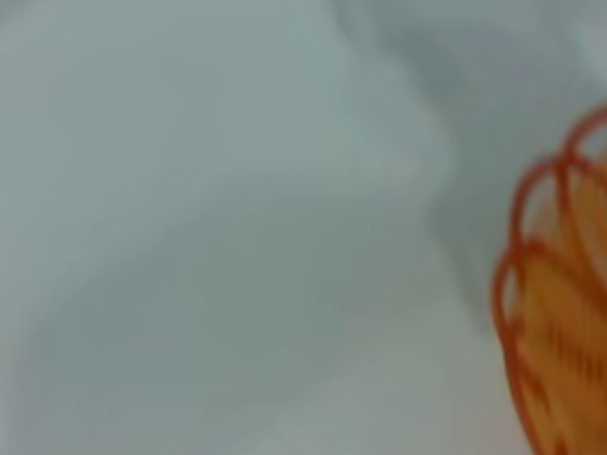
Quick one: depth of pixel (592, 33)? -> Approx. 0.447 metres
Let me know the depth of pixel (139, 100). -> Approx. 0.446 metres
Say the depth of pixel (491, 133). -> Approx. 0.418 metres
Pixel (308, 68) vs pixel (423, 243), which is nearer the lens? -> Pixel (423, 243)
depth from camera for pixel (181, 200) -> Approx. 0.410 metres
